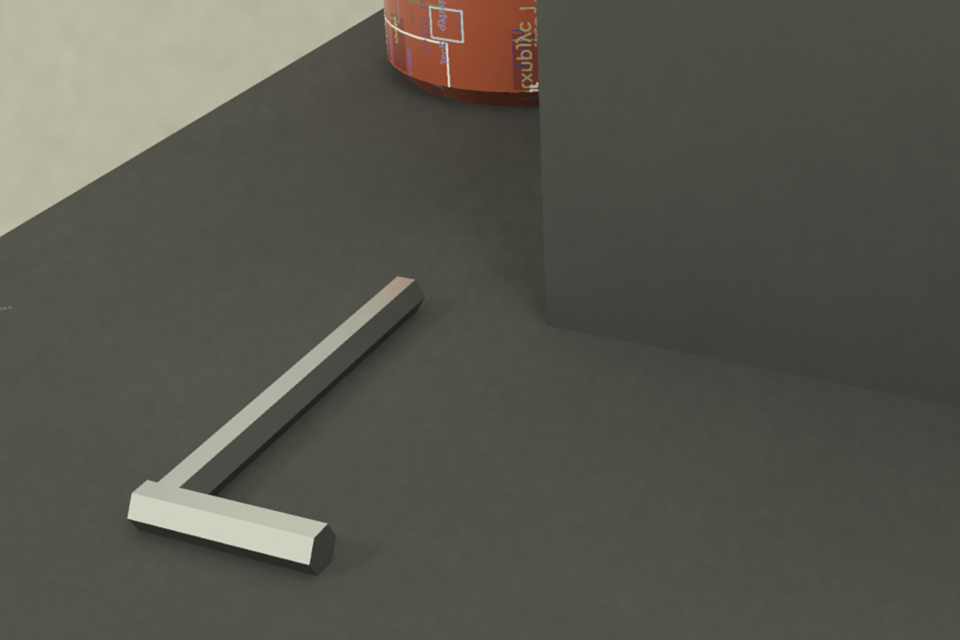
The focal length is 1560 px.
Operator: Along the viewing direction, how far away is the hex key at pixel 255,432, in inches? No need to be exact. Digits only.
Robot: 10
Operator: Estimate the distance from the camera to the spot at 522,23. Report lengths in inches. No need to be exact. Digits only.
Robot: 16
Operator: Looking at this photo, would you say the spot at 522,270 is nearer to the camera than the spot at 875,272? Write 1 for yes and 0 for no.
Robot: 0
